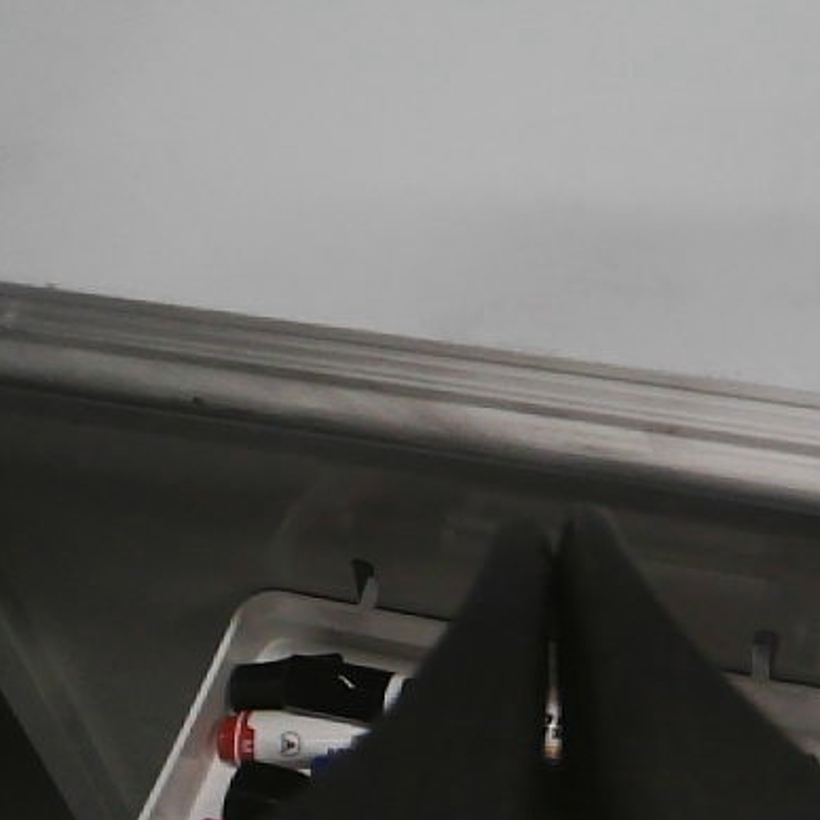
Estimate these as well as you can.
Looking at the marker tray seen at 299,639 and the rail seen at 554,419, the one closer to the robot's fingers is the rail.
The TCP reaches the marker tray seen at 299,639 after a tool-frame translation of 80 mm to the left, 139 mm down and 170 mm forward.
